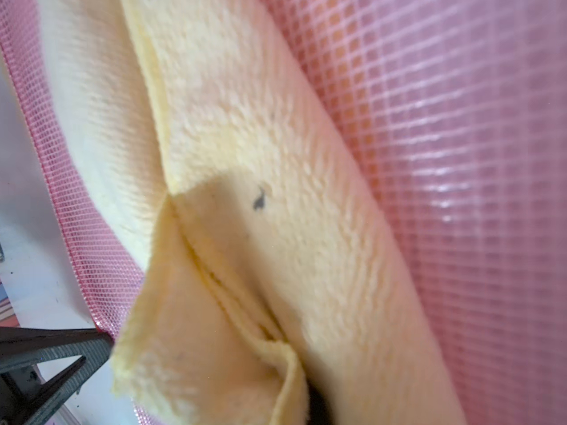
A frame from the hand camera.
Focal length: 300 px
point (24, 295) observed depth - 42 centimeters
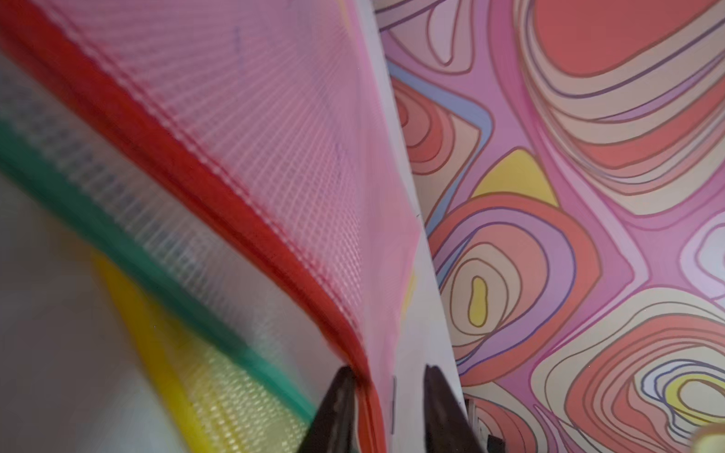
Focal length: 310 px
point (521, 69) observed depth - 37 centimeters
